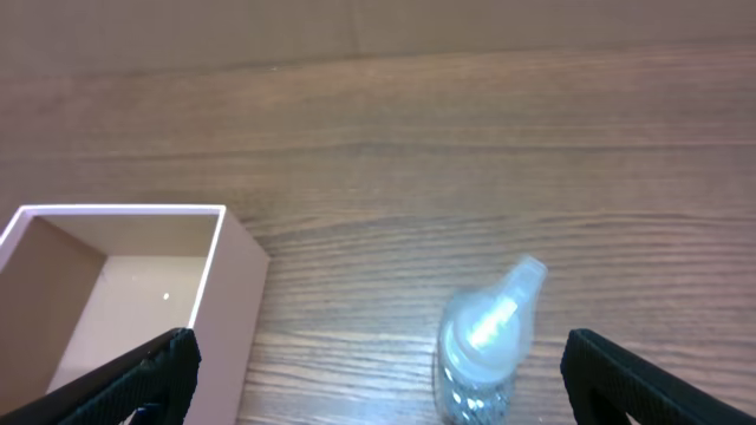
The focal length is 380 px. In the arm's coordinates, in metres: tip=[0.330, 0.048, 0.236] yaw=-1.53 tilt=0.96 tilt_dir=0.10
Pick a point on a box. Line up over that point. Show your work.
Box: at (122, 272)
Where the gripper would land: (403, 409)
Error right in the picture ≈ -0.289 m
Error up in the picture ≈ 0.126 m
Picture right, in the arm's axes = (cos(yaw), sin(yaw)) = (cos(-1.53), sin(-1.53)) = (0.041, -0.999)
Picture up, in the arm's axes = (-sin(yaw), cos(yaw)) = (0.999, 0.041)
Move = error right × picture right + error up × picture up = -0.289 × (0.041, -0.999) + 0.126 × (0.999, 0.041) = (0.114, 0.294) m
New position = tip + move = (0.330, 0.048) + (0.114, 0.294) = (0.444, 0.342) m
Length of the move = √(0.114² + 0.294²) = 0.315 m
Lined up already (within 0.02 m)? 0.315 ≥ 0.02, so no
